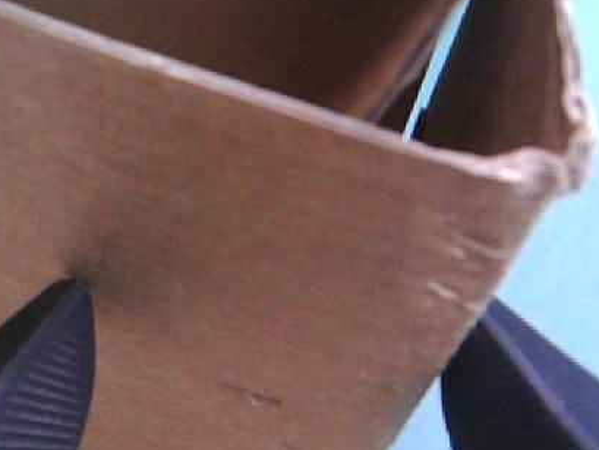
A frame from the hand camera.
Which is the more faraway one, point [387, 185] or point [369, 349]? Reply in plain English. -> Point [369, 349] lies farther out.
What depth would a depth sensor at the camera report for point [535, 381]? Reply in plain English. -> Looks like 9.3 centimetres.
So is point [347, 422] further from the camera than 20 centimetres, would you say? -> no
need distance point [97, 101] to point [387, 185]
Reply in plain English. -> Just about 3.5 centimetres.
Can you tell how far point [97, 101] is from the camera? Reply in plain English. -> About 8.3 centimetres from the camera.
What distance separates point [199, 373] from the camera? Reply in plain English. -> Depth: 13.2 centimetres.
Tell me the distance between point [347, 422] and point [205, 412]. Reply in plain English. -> approx 3.1 centimetres
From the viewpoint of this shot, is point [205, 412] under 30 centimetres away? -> yes
